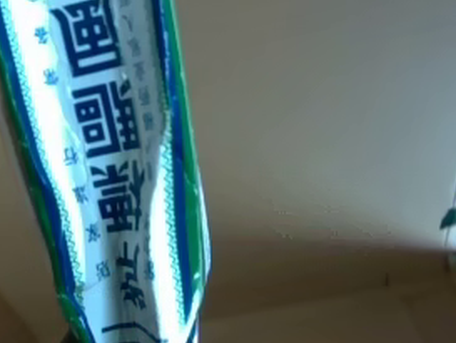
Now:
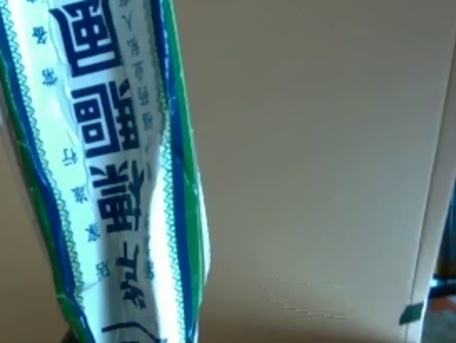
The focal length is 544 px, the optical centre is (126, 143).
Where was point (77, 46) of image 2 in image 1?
moved
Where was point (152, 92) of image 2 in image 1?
moved
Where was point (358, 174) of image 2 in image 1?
[400, 72]
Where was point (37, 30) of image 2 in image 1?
moved
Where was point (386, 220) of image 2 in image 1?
[430, 120]
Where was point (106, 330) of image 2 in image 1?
moved
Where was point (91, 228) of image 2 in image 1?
moved
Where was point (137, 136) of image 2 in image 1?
moved
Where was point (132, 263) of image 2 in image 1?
moved
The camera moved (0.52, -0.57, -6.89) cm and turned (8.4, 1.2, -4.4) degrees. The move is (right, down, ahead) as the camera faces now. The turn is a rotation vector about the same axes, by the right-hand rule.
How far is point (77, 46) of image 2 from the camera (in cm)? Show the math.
Match in image 1: it moved, so can't triangulate
Depth ≈ 7.1 cm
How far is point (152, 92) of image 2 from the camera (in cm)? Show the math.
Match in image 1: it moved, so can't triangulate
Depth ≈ 7.2 cm
